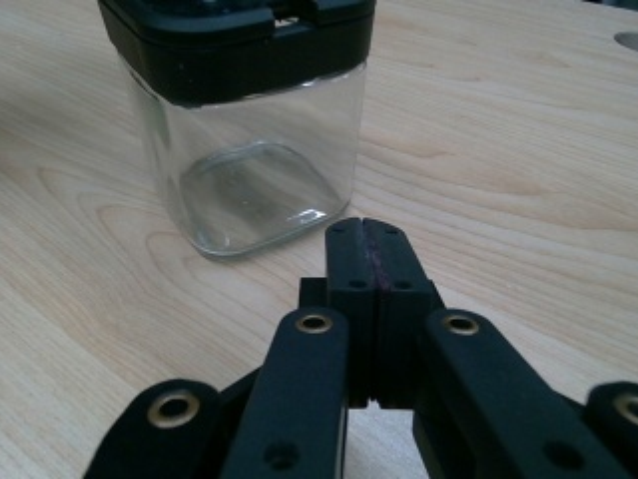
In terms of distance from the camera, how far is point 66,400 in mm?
126

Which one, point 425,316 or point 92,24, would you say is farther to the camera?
point 92,24

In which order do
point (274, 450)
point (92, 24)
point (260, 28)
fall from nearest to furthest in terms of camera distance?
point (274, 450) < point (260, 28) < point (92, 24)

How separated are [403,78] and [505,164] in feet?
0.329

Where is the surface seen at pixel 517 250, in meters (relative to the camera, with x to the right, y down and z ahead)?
(0.080, 0.004, 0.174)

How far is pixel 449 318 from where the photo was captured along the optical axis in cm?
7.4

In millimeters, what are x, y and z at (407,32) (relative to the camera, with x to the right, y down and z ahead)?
(70, -163, 339)

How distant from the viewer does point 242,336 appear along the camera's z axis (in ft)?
0.466

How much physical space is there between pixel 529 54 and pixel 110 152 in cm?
29.3

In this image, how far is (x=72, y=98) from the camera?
0.252 m

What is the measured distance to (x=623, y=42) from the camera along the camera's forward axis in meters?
0.339

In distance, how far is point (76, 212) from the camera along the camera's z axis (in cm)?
18.3

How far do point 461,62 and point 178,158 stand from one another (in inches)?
9.46

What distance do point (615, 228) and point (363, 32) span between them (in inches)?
5.49

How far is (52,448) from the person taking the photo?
0.116m

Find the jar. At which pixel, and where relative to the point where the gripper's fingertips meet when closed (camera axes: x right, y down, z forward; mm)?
(252, 130), offset (-32, -41, 26)

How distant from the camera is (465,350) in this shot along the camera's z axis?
6.6cm

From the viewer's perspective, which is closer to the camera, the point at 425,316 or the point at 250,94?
the point at 425,316
